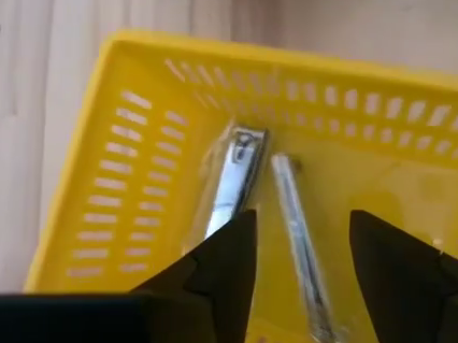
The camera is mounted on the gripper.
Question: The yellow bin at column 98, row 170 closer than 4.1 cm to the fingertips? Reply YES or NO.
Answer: NO.

